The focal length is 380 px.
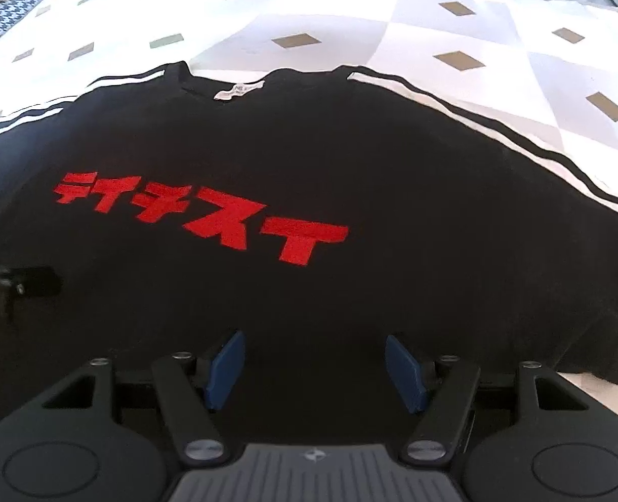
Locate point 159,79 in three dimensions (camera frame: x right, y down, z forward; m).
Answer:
(-0.130, -0.149, 0.286)

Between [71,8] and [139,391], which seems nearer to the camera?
[139,391]

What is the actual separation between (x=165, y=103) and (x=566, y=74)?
0.41 metres

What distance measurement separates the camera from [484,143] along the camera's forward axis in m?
0.22

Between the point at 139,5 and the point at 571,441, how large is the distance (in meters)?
0.70

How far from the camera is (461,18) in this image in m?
0.39

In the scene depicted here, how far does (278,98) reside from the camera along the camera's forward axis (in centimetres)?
25.0

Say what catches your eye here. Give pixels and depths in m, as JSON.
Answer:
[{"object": "black T-shirt", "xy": [362, 181], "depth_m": 0.209}]

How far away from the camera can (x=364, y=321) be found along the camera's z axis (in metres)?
0.17

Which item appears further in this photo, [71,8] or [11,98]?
[71,8]

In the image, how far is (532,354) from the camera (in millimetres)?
147

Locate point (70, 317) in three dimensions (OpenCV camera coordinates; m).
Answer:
(-0.131, 0.037, 0.176)

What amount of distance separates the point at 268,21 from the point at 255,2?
84mm

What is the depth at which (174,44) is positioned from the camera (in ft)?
1.26

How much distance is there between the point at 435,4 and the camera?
412 mm

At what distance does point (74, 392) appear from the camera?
0.07 m

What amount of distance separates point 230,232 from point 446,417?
0.506 feet

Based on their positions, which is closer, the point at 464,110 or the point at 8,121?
the point at 464,110
